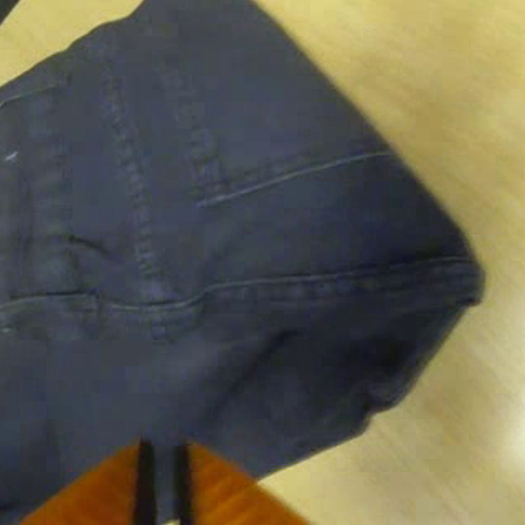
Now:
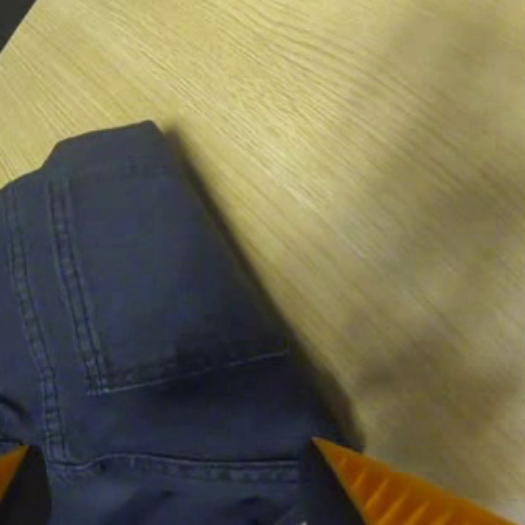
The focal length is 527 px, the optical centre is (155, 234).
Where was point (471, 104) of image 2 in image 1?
out of view
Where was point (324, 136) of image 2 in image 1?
[391, 6]
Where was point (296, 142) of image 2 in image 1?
[367, 11]
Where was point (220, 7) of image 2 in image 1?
out of view
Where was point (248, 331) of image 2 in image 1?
[361, 135]
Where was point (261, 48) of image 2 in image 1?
out of view
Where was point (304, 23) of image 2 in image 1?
out of view
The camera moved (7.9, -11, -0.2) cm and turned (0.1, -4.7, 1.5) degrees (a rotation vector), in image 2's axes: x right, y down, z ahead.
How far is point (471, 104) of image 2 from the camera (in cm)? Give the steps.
Match in image 1: out of view, so can't triangulate
Estimated depth: about 22.6 cm
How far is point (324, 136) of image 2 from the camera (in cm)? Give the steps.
Match in image 1: (391, 6)
Lens distortion: too large to triangulate
Estimated depth: about 27.8 cm
